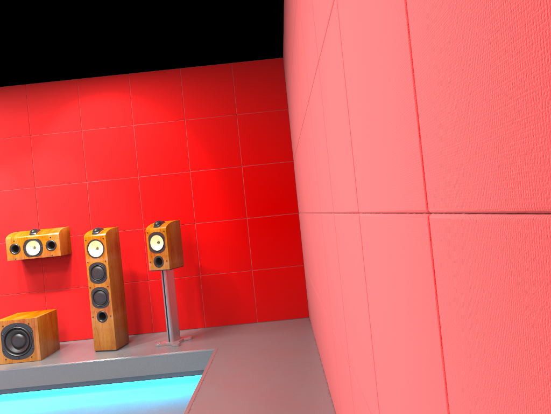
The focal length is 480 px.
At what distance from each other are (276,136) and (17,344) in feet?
9.46

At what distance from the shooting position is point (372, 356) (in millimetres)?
1074

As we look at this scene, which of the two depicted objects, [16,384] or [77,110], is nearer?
[16,384]

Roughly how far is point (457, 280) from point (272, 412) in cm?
222

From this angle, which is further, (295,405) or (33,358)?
(33,358)

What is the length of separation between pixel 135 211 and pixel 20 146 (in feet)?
4.20

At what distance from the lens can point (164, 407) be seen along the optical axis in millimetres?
3339

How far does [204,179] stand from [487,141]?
4.28 metres

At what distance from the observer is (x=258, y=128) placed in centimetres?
458

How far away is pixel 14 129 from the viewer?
460 cm

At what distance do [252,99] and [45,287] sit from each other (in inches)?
105

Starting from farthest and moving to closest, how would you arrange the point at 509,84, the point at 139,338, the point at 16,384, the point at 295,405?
the point at 139,338 > the point at 16,384 > the point at 295,405 > the point at 509,84

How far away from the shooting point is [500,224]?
38 cm

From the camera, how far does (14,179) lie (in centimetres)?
460

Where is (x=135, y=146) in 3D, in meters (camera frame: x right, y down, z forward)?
(-1.34, -0.58, 4.59)

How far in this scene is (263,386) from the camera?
9.33ft

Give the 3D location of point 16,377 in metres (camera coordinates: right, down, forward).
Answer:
(-2.05, 1.35, 3.78)

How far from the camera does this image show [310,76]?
1.90 metres

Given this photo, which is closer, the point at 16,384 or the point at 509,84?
the point at 509,84

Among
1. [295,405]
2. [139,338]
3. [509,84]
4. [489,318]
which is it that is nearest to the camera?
[509,84]

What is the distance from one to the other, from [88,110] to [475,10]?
4.71 metres

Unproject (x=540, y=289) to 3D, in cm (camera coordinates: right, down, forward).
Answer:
(18, 6, 33)

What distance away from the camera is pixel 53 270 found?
4.58 meters
